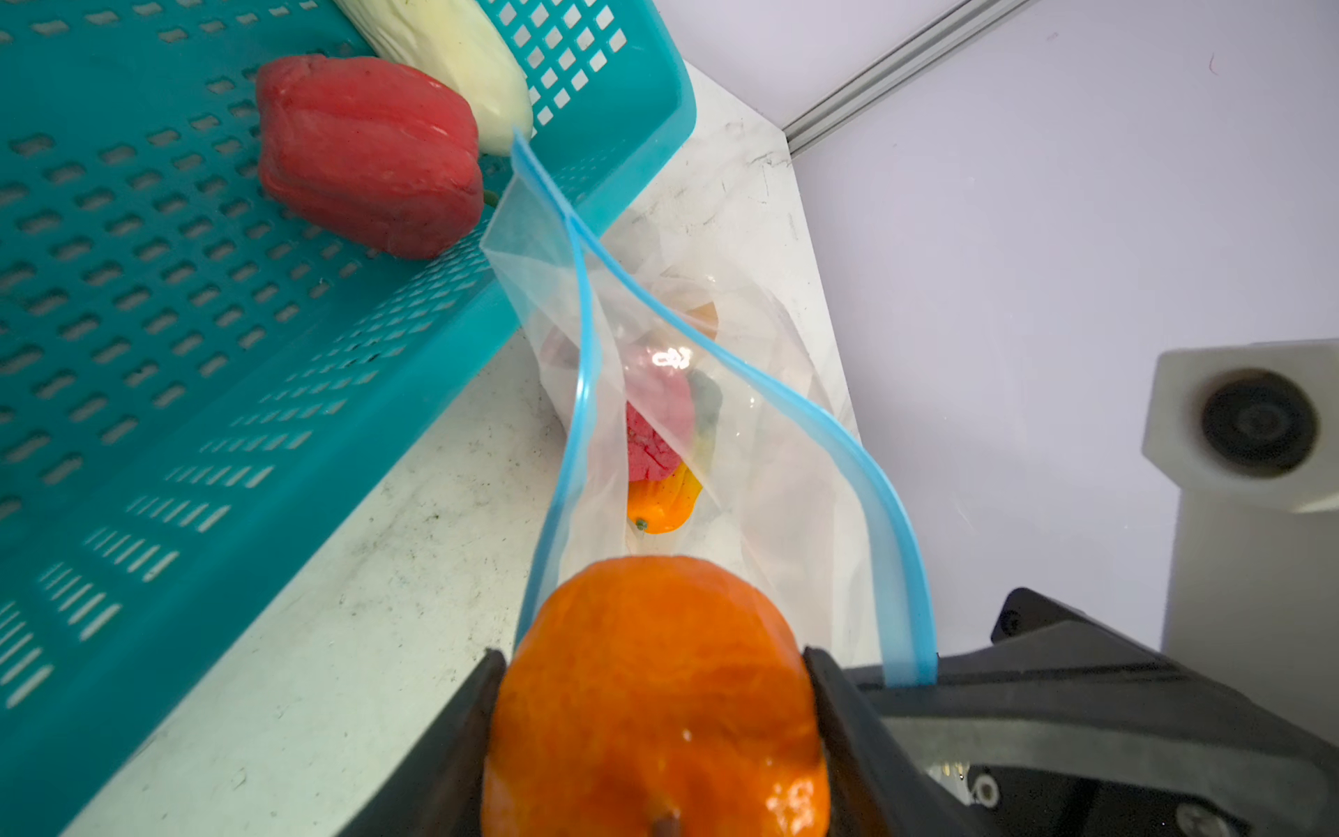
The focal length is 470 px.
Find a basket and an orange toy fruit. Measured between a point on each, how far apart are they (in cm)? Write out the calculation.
Basket: pixel (230, 361), depth ≈ 17.0 cm
Orange toy fruit: pixel (657, 722), depth ≈ 6.6 cm
Offset across the image ≈ 16.5 cm
Depth offset = 17.0 - 6.6 = 10.4 cm
Distance = √(offset across the image² + depth offset²) = √(16.5² + 10.4²) = 19.5 cm
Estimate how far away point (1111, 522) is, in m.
0.53
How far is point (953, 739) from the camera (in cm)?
9.0
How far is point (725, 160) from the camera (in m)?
0.50
